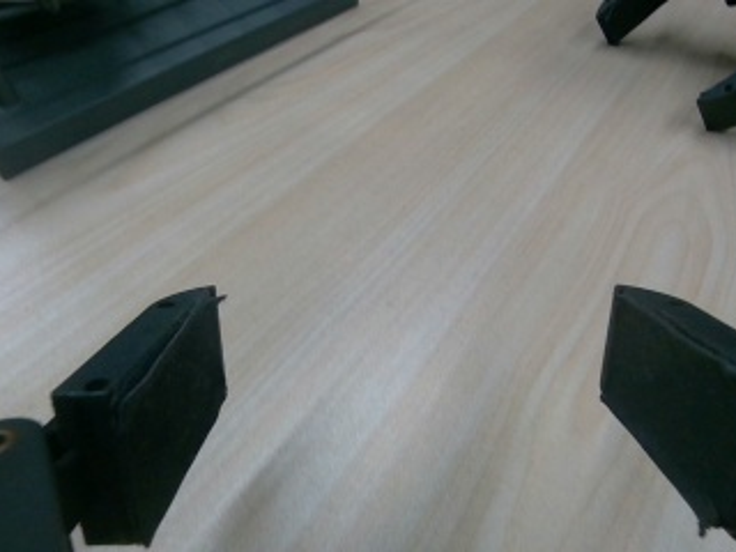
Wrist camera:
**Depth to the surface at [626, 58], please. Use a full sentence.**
From the lens, the surface at [626, 58] is about 11.7in away.

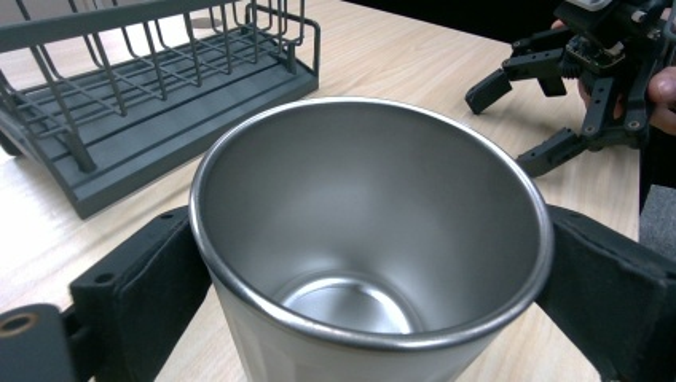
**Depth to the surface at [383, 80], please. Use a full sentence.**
From the lens, the surface at [383, 80] is about 14.6in away.

